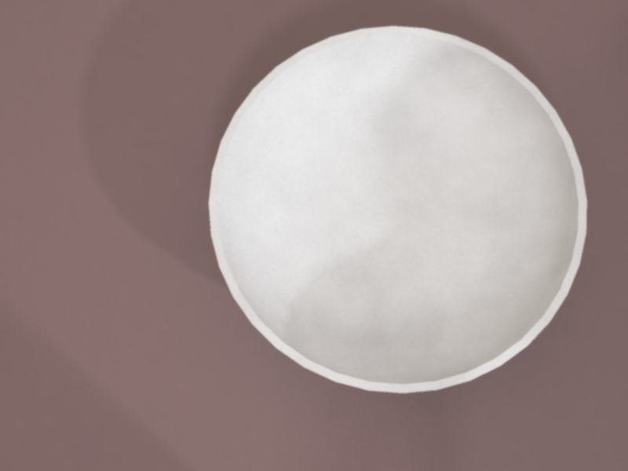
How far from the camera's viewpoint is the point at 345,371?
347 mm

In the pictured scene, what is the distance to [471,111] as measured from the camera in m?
0.383

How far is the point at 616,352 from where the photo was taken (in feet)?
1.234

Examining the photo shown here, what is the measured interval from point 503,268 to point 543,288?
0.070 feet

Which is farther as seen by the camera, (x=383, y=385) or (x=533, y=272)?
(x=533, y=272)

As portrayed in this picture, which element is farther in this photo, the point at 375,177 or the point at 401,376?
the point at 375,177

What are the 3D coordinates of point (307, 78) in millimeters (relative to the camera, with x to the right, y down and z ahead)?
(-3, -61, 375)

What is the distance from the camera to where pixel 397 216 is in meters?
0.384

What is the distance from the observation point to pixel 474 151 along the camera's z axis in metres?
0.386

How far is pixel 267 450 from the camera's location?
0.368 m

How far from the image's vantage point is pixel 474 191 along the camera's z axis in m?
0.386

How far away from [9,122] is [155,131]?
6.0 cm

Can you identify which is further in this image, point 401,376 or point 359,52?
point 359,52

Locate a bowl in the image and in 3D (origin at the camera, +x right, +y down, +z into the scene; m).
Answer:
(398,209), at (0.033, -0.010, 0.384)

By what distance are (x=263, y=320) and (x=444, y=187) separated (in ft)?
0.310

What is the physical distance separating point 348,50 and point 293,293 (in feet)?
0.313

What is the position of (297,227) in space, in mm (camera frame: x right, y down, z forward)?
(-7, -3, 383)

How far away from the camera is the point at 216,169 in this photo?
1.168 ft
